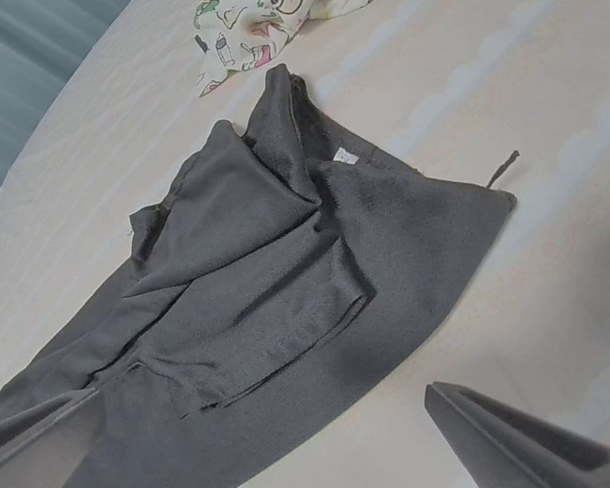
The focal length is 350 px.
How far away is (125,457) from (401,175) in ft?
0.849

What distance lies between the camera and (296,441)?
0.526ft

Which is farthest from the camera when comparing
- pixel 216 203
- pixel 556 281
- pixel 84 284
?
pixel 84 284

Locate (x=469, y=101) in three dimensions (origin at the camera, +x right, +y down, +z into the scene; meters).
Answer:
(0.090, -0.074, 0.173)

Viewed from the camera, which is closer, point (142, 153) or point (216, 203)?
point (216, 203)

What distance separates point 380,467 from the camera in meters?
0.139

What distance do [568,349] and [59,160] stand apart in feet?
2.691

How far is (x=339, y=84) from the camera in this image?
0.229 m

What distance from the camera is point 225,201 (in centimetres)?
22.3

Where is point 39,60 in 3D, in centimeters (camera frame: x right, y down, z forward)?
(-115.1, -80.5, 115.1)

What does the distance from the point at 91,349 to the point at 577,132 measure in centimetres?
37.1

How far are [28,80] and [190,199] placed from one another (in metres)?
1.639

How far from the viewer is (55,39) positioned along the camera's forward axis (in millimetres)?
1124

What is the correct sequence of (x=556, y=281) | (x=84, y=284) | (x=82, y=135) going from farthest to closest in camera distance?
(x=82, y=135), (x=84, y=284), (x=556, y=281)

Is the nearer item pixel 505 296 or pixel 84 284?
pixel 505 296

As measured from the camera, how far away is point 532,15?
164mm

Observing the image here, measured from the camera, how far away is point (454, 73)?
0.183 metres

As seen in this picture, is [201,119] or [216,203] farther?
[201,119]

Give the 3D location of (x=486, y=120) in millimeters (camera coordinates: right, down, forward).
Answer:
(94, -61, 165)

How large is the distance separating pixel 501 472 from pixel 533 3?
23.4cm

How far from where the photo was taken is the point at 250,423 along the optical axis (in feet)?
0.566

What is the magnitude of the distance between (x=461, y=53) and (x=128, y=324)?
0.977ft

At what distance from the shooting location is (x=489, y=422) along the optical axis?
2.82 inches
